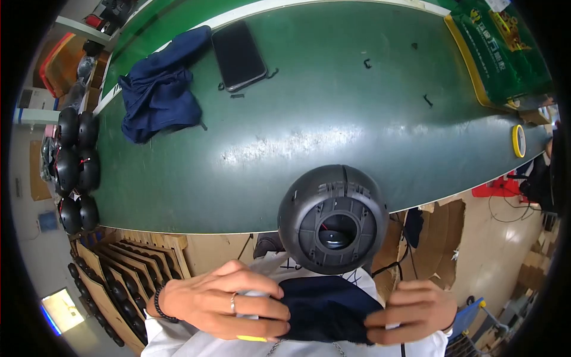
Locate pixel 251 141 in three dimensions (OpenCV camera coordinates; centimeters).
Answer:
(-5.4, -4.5, 26.6)

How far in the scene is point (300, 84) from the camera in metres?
0.251

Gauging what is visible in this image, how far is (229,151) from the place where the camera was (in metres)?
0.272

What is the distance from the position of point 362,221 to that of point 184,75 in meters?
0.363

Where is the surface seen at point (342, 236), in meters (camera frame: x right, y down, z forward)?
(0.065, 0.078, 0.204)

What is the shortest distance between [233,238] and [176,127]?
40.13 inches

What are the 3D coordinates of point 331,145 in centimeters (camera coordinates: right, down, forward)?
(6.1, -3.7, 25.0)

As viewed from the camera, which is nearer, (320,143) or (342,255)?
(342,255)

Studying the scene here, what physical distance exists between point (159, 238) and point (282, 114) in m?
1.516

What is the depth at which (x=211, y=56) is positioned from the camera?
10.23 inches

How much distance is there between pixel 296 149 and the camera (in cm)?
25.7

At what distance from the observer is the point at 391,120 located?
23.4 centimetres

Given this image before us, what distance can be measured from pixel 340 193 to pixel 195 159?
0.794ft

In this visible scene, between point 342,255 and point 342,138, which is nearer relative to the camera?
point 342,255

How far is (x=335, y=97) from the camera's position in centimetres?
24.4

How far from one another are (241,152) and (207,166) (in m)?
0.066

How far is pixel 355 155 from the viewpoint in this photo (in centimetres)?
24.5

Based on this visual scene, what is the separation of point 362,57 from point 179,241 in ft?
4.839

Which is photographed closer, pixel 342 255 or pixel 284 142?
pixel 342 255

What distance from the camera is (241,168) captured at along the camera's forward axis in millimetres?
271

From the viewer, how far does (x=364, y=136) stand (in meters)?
0.242
